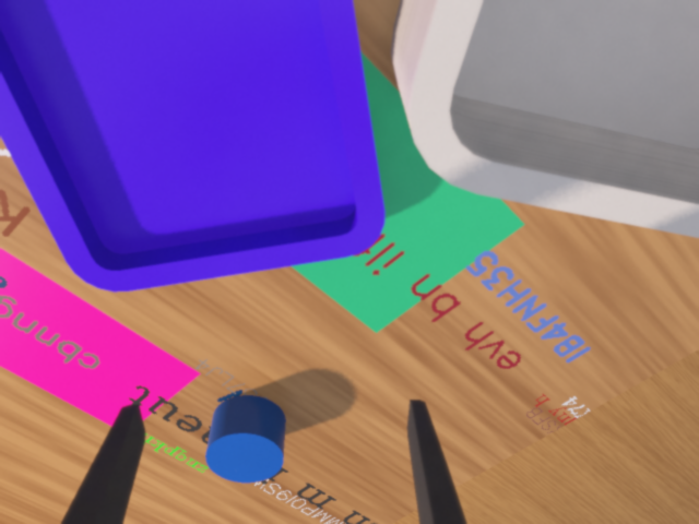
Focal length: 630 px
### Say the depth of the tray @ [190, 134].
Its depth is about 15.8 centimetres.

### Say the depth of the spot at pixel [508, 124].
Its depth is about 14.6 centimetres.

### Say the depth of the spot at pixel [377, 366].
Its depth is about 21.1 centimetres.

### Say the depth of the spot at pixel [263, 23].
Its depth is about 14.4 centimetres.

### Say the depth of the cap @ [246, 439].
Its depth is about 20.5 centimetres.

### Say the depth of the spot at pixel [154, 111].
Its depth is about 15.5 centimetres.

